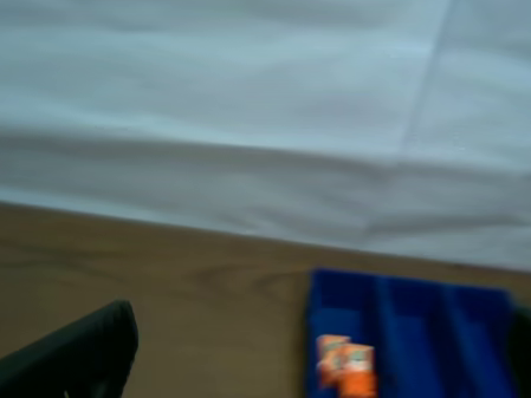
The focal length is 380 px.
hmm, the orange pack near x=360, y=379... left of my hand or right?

Right.

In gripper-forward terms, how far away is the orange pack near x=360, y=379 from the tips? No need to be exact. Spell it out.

Two hundred forty-one millimetres.

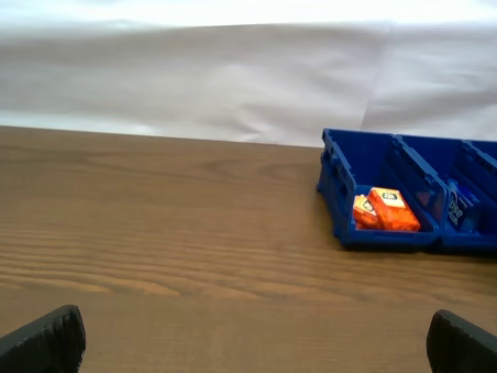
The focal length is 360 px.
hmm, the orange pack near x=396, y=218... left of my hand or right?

Right.

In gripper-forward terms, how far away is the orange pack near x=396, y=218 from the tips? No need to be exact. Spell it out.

Two hundred sixty-eight millimetres.

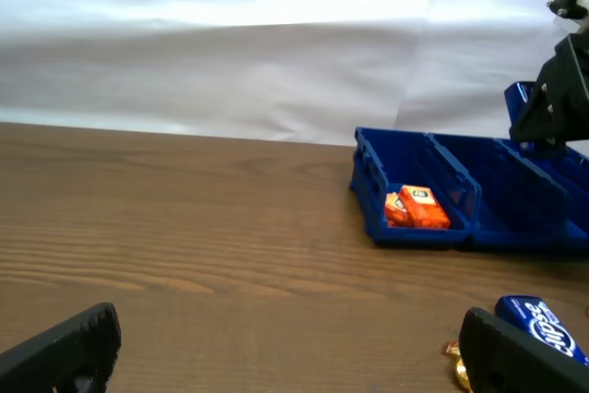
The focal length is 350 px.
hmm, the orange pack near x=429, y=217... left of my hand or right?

Right.

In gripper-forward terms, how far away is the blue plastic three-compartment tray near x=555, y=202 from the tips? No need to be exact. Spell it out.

Two hundred eighty-one millimetres.

